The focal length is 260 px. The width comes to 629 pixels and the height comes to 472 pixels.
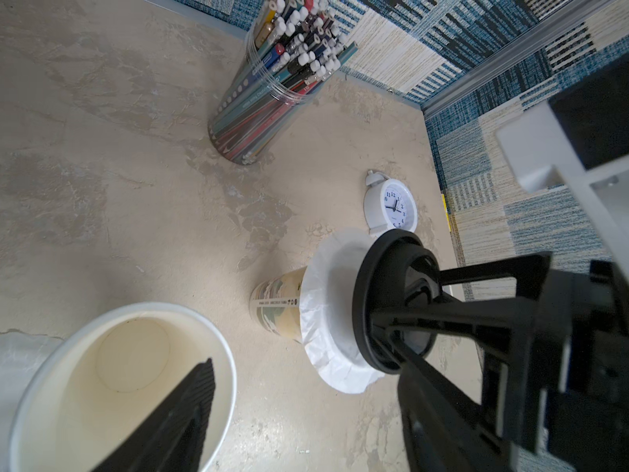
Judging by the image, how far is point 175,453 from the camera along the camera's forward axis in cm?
7.2

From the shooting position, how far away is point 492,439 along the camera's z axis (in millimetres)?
116

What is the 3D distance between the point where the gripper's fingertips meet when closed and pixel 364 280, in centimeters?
8.3

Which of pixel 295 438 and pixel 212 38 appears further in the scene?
pixel 212 38

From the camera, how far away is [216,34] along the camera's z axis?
38.4cm

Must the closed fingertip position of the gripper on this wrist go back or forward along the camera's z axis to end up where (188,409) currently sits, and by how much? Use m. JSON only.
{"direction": "back", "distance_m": 0.020}

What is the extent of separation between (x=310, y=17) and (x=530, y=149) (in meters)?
0.196

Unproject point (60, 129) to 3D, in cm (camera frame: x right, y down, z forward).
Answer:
(-25.6, -10.0, 25.5)

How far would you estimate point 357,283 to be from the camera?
0.564 ft

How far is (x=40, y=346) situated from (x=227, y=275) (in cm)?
16.8

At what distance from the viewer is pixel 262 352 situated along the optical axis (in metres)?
0.328

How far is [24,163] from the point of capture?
23.5 centimetres

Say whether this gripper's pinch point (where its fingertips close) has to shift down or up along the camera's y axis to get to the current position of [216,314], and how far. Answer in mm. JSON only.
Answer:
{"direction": "down", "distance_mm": 37}

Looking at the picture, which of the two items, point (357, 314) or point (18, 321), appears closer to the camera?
point (357, 314)

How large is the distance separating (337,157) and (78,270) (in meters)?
0.387

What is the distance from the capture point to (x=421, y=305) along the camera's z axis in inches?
6.93

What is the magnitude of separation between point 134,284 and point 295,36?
0.872ft

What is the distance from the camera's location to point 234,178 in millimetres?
351

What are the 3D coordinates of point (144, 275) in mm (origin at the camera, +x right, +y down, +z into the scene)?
(-178, 39, 272)

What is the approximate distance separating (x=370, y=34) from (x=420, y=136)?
0.885 feet

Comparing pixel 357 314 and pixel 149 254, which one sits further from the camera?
pixel 149 254

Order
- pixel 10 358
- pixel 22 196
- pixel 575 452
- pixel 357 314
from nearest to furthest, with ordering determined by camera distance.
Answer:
pixel 575 452
pixel 357 314
pixel 10 358
pixel 22 196

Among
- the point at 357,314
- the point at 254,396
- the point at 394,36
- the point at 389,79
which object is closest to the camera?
the point at 357,314

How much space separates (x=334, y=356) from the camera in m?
0.191

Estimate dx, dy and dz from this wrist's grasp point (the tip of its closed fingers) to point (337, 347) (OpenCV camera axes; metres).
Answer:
(0.019, 0.026, 0.094)

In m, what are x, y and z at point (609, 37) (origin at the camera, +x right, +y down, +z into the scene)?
(0.529, -0.333, 0.482)

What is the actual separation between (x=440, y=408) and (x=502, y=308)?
6.0 cm
